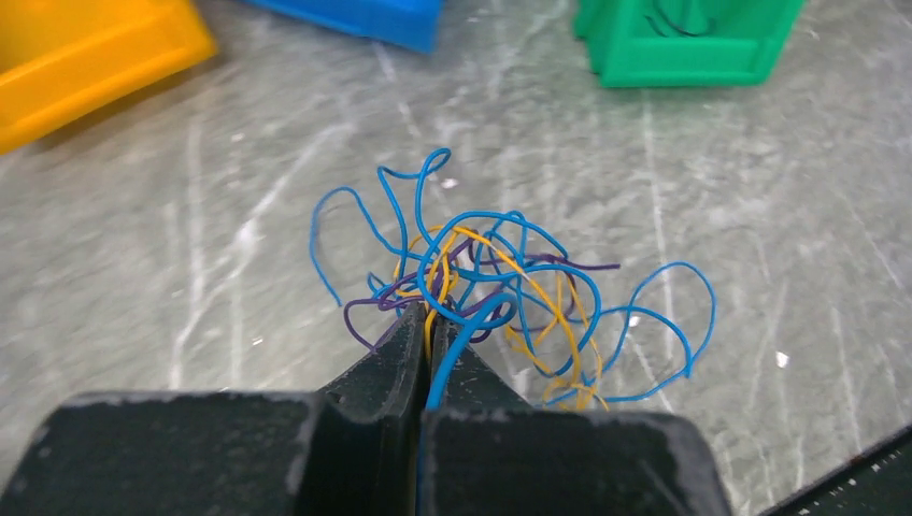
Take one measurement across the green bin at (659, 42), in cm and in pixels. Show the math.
Physical size ≈ 12.3 cm
Edges: (586, 43), (783, 43)
Apparent size = 783 - 586 = 197 px
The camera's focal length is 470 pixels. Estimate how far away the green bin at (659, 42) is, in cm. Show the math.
Distance = focal length × physical size / apparent size = 470 × 12.3 / 197 = 29.3 cm
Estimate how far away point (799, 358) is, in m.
0.302
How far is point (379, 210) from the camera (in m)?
0.276
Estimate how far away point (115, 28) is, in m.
0.227
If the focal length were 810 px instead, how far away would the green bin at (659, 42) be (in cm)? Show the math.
Distance = focal length × physical size / apparent size = 810 × 12.3 / 197 = 50.6 cm
